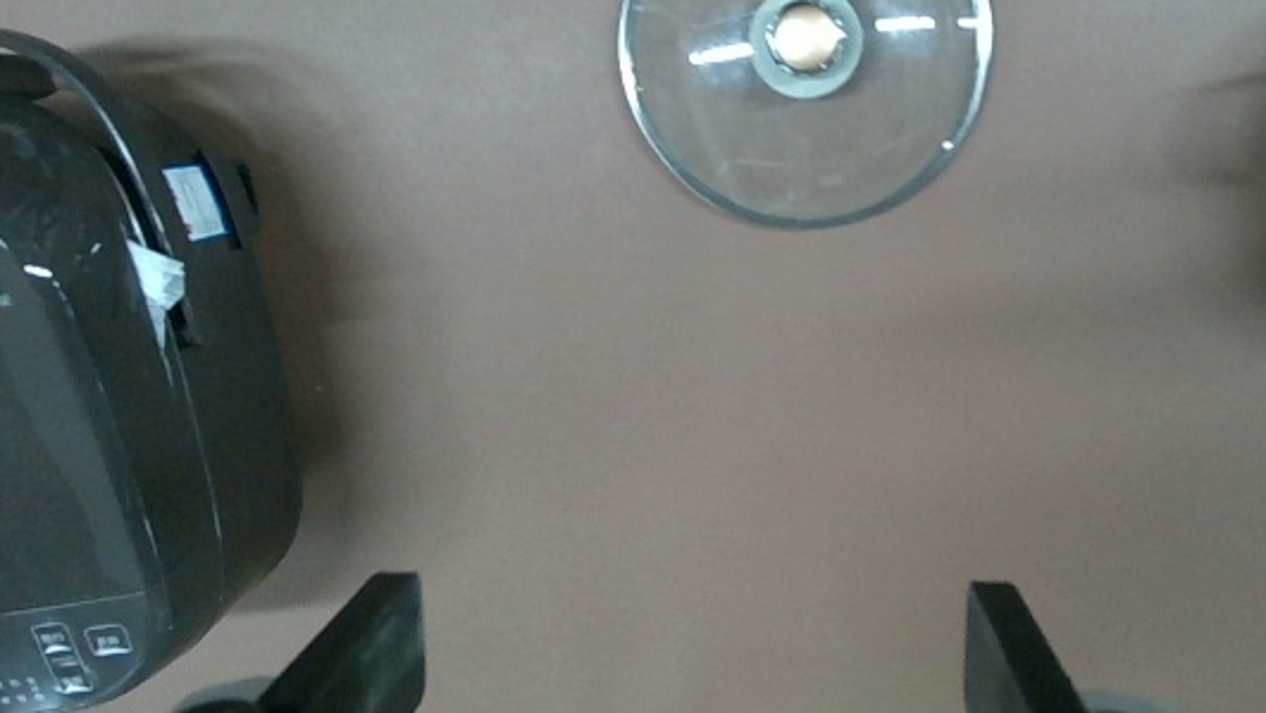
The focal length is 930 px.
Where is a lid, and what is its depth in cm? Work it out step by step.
Location: (807, 8)
Endpoints: (621, 39), (990, 39)
Size in pixels = 990 - 621 = 369 px
Real size ≈ 24.2 cm
Depth = focal length * real size / size in pixels = 930 * 24.2 / 369 = 61.0 cm
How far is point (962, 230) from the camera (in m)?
0.625
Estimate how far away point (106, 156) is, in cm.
50.2
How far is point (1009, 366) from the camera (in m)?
0.640
